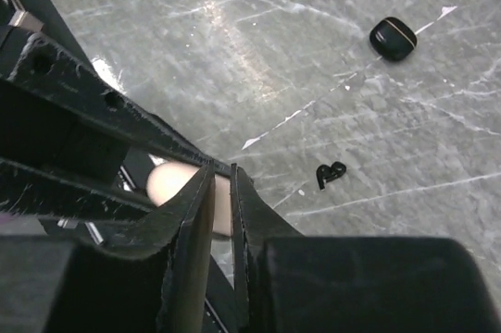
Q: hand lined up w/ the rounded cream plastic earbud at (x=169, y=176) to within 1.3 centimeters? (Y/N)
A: N
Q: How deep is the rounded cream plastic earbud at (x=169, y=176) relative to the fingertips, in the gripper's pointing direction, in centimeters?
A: About 0.6 centimeters, forward only.
